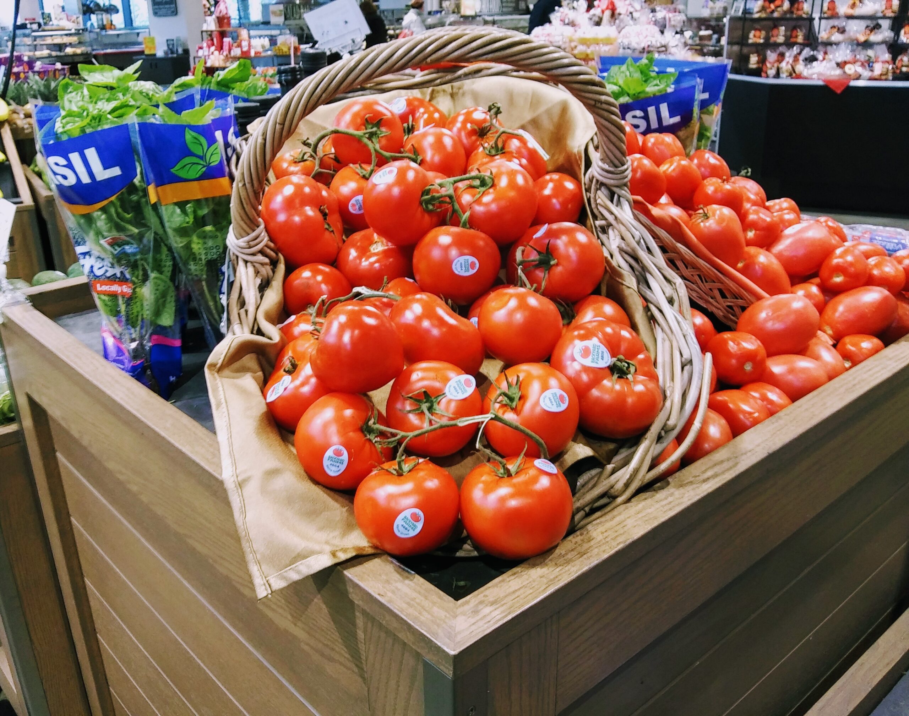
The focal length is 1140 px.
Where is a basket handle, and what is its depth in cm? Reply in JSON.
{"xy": [416, 57], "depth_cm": 89.0}
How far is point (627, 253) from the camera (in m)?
0.989
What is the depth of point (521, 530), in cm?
73.7
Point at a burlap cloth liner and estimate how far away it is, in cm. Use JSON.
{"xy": [242, 368], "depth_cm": 89.7}
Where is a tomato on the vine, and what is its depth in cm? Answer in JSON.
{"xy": [609, 378], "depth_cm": 83.8}
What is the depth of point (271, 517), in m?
0.784
